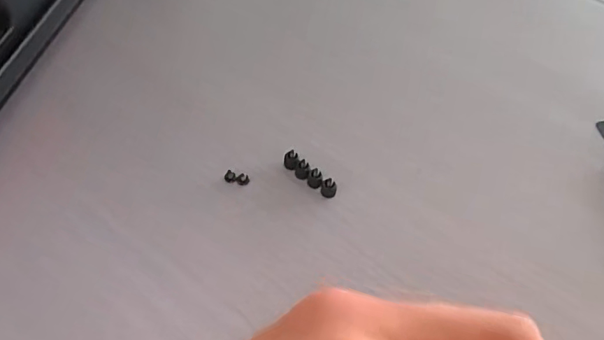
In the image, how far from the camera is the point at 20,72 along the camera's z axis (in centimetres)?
30.9

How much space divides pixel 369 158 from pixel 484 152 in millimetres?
81

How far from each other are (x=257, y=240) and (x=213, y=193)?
41 millimetres

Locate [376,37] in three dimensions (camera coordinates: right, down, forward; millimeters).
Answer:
(67, -120, 430)

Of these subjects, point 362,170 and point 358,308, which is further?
point 362,170

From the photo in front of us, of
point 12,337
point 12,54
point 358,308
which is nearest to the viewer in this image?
point 358,308

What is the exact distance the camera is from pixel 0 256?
266 mm

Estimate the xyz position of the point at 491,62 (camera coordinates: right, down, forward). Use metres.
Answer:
(0.159, -0.090, 0.401)

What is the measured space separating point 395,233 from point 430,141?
8.2 cm

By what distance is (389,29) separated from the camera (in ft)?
1.440

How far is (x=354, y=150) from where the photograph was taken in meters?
0.312

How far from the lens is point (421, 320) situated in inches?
4.85

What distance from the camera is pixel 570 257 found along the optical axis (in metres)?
0.275

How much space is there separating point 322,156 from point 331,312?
0.615 feet

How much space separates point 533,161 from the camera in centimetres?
31.5

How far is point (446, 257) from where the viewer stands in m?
0.271

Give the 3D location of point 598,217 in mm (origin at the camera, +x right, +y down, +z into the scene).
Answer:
(180, 29, 290)

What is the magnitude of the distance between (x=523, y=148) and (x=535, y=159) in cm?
1.1

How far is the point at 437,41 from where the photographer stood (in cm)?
42.9

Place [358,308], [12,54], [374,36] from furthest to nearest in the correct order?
[374,36] > [12,54] > [358,308]

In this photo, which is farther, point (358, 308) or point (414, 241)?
point (414, 241)

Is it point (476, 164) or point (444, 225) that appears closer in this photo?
point (444, 225)

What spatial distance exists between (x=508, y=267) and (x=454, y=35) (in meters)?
0.248
